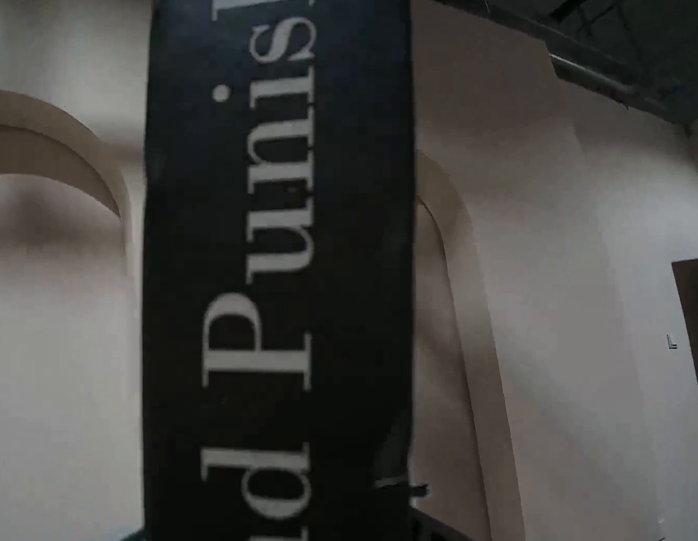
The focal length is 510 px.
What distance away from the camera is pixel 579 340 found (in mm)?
2163

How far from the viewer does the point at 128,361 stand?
143.6 cm

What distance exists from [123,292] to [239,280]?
1575 mm

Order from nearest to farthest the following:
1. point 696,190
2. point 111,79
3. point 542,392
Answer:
point 111,79 < point 542,392 < point 696,190

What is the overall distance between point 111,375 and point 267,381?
1.515 metres

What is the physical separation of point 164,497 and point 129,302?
1.535 meters

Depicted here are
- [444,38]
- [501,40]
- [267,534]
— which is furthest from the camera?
[501,40]

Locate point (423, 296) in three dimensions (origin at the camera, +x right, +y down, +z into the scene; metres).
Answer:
(0.303, 0.097, 2.073)

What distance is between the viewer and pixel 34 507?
3.859 feet

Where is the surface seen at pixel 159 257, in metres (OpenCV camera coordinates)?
(-0.031, -0.003, 0.083)

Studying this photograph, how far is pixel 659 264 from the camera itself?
3099mm

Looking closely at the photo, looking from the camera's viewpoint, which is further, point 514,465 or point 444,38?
point 444,38

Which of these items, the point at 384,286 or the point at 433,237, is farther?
the point at 433,237

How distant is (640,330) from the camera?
2.799m

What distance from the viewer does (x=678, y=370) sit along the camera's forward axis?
287.6 centimetres

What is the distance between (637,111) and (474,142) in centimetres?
208.7

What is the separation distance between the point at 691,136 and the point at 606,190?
4.943ft

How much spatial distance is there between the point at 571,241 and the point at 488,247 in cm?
52.6

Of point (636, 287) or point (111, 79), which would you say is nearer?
point (111, 79)

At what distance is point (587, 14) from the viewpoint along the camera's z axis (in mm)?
3771

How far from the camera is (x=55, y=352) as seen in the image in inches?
53.01

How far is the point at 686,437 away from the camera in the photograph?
273.6 cm

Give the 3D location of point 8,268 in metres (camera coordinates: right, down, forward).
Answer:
(-0.997, -0.033, 1.366)
